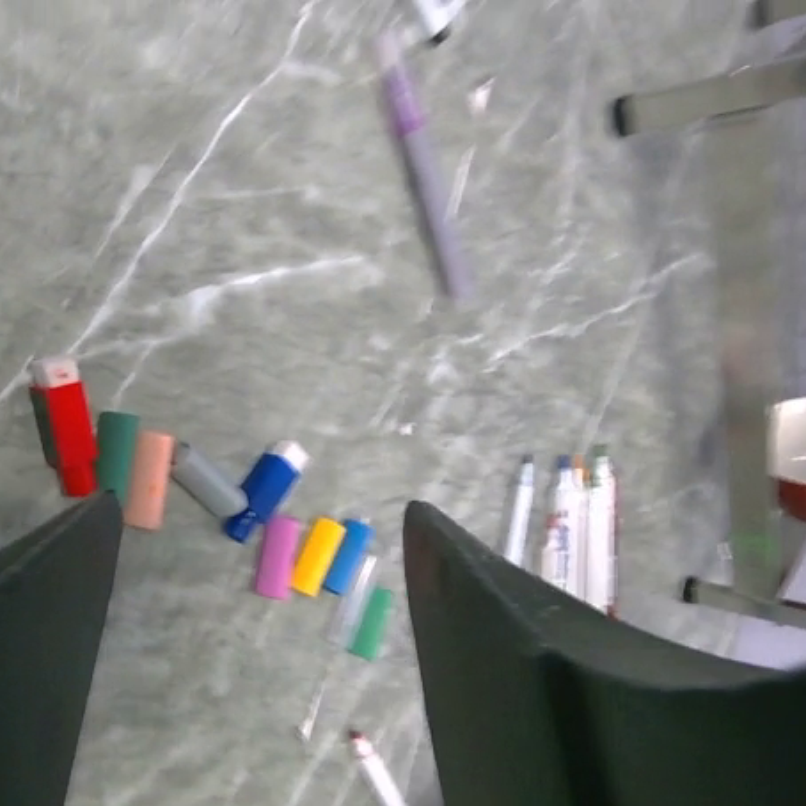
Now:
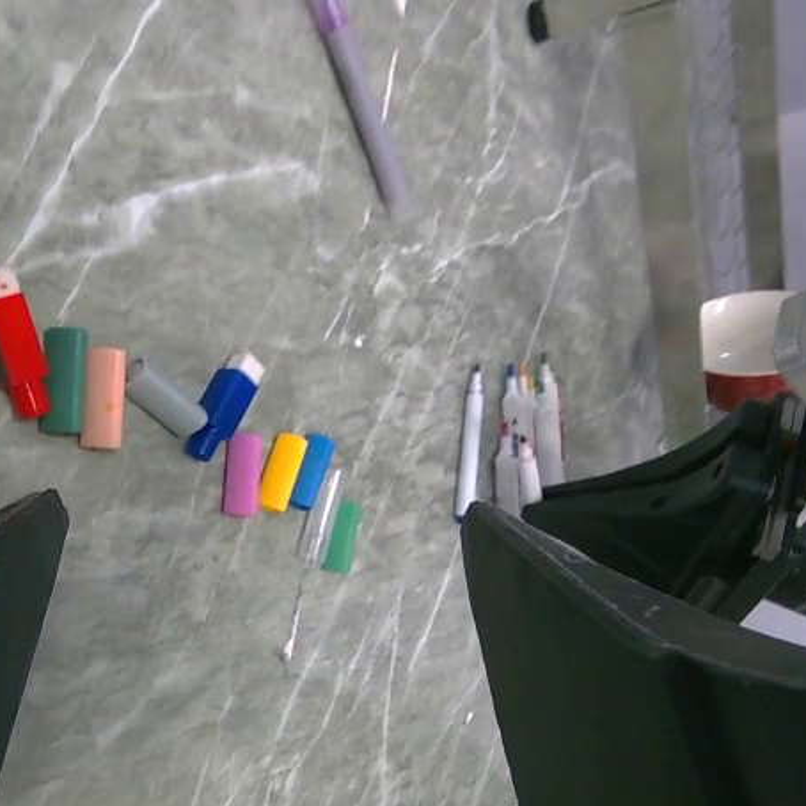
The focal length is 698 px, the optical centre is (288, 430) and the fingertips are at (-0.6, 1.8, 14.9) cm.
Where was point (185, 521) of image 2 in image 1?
[215, 597]
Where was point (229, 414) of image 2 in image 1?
[268, 498]
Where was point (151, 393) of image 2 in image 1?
[195, 476]
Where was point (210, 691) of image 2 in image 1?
[223, 765]
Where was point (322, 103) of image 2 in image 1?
[391, 200]
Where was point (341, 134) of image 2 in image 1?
[407, 229]
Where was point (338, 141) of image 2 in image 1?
[404, 235]
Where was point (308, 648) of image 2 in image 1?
[326, 730]
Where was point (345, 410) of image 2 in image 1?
[387, 496]
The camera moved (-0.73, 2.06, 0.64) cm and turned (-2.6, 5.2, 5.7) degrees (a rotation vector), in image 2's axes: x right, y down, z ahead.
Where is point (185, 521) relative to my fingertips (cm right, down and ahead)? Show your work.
In image 1: (215, 597)
Lens distortion: small
Without the rotation = (215, 597) rotated by (2.6, -5.2, -5.7) degrees = (167, 575)
Parallax in y = 575 − 521 = 54 px
Pixels from centre = 575 − 430 = 145 px
Depth = (focal length × move down − pixels from centre × move ahead) ÷ parallax = (698 × 2.06 − 145 × 0.64) ÷ 54 = (1437.88 − 92.8) ÷ 54 = 1345.08 ÷ 54 = 24.9 cm
Right of the camera = (x − centre x) × depth ÷ focal length = (185 − 288) × 24.9 ÷ 698 = -3.7 cm
Down from the camera = (y − centre y) × depth ÷ focal length = (521 − 430) × 24.9 ÷ 698 = 3.2 cm
From the fingertips = (right, down, depth) − fingertips = (-3.7, 3.2, 24.9) − (-0.6, 1.8, 14.9) = (-3.1, 1.4, 10.0) cm
Would the fingertips close on that exact spot? no
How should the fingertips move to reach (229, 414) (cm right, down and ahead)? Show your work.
In image 1: (268, 498)
Lens distortion: small
Without the rotation = (268, 498) rotated by (2.6, -5.2, -5.7) degrees = (210, 471)
Parallax in y = 471 − 414 = 57 px
Pixels from centre = 471 − 430 = 41 px
Depth = (focal length × move down − pixels from centre × move ahead) ÷ parallax = (698 × 2.06 − 41 × 0.64) ÷ 57 = (1437.88 − 26.24) ÷ 57 = 1411.64 ÷ 57 = 24.8 cm
Right of the camera = (x − centre x) × depth ÷ focal length = (229 − 288) × 24.8 ÷ 698 = -2.1 cm
Down from the camera = (y − centre y) × depth ÷ focal length = (414 − 430) × 24.8 ÷ 698 = -0.6 cm
From the fingertips = (right, down, depth) − fingertips = (-2.1, -0.6, 24.8) − (-0.6, 1.8, 14.9) = (-1.5, -2.4, 9.9) cm
Would the fingertips close on that exact spot? no
